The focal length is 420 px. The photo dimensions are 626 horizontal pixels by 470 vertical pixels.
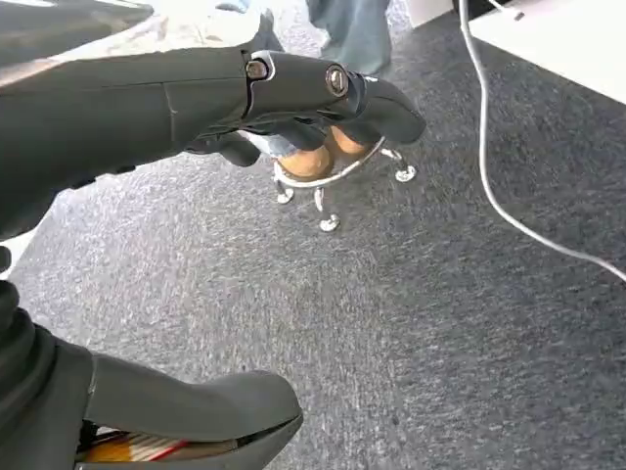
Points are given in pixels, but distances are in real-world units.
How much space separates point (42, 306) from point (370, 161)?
102.5 cm

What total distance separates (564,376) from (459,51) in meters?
0.97

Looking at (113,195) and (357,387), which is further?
(113,195)

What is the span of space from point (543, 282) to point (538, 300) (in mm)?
34

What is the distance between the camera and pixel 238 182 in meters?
1.21

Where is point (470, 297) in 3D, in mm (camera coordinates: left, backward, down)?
(-256, -688, 101)

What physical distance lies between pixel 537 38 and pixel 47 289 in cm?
156.1

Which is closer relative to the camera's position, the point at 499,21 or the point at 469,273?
the point at 469,273

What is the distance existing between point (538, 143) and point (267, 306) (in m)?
0.64

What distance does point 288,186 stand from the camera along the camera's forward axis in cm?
110.3

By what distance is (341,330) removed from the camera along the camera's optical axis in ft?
2.44

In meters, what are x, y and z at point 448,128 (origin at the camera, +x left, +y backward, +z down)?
(-0.318, -0.997, -0.250)

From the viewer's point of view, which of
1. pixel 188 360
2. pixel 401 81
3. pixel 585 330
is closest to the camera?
pixel 585 330

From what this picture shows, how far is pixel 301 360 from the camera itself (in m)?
0.73

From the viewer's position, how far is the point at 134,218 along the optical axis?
1.33 m

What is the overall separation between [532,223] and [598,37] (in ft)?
1.95

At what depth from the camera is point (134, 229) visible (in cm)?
128.2

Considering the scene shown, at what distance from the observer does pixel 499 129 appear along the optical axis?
923 millimetres

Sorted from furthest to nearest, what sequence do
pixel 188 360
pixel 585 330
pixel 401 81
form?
1. pixel 401 81
2. pixel 188 360
3. pixel 585 330

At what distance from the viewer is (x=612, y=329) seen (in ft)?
1.88

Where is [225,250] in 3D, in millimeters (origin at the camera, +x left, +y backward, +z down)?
(217, -1029, 37)

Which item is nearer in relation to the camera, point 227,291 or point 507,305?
point 507,305

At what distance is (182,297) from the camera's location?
38.39 inches
